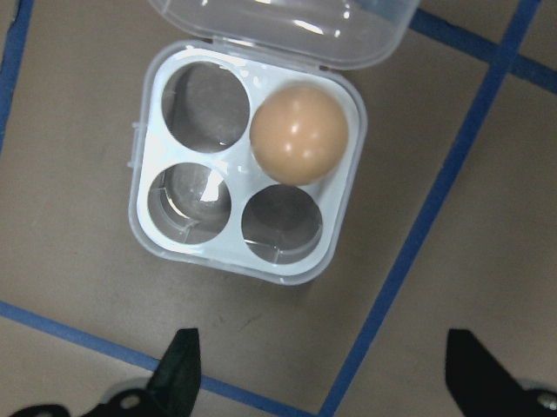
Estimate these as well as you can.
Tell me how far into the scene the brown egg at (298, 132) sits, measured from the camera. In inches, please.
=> It's roughly 6.2 inches from the lens.
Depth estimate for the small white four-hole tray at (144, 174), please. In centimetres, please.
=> Roughly 19.4 centimetres from the viewpoint.
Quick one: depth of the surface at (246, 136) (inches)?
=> It's about 7.3 inches away.
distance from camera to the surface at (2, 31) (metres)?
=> Somewhere near 0.209 metres.
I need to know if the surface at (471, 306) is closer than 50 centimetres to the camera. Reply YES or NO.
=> YES.
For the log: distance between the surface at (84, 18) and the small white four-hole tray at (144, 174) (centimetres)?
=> Best guess: 9.0 centimetres.
